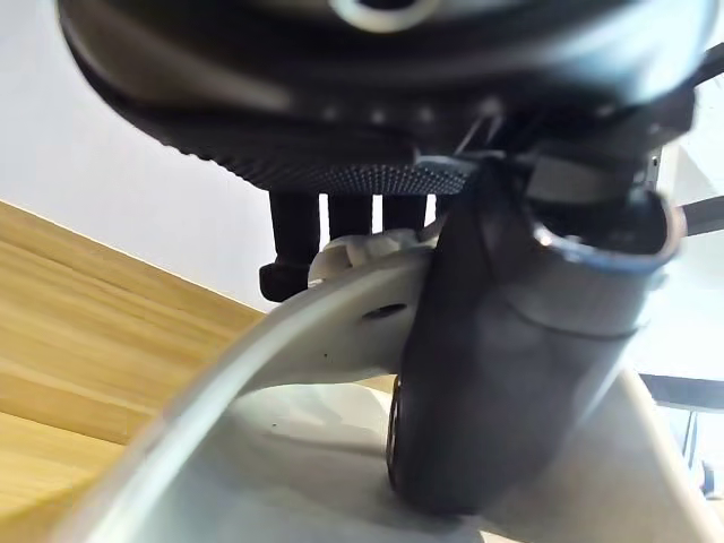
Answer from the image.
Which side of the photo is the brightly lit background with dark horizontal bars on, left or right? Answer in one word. Right
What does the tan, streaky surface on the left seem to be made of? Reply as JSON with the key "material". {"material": "wood"}
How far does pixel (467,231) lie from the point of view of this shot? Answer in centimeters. about 5 cm
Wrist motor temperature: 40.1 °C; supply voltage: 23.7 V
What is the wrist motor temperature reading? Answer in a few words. 40.1 °C
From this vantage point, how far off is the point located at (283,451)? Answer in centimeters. about 9 cm
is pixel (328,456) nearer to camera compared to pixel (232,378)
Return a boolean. false
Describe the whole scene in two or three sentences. A close-up view shows dark, blurry equipment across the top and a thick, rounded, tube-like part hanging down near the middle. Behind and below it is a curved white piece with a small oval hole. A tan surface with a streaky pattern and a plain pale area are on the left, and the right side is brightly lit.
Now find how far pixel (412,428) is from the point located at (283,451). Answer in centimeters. about 4 cm
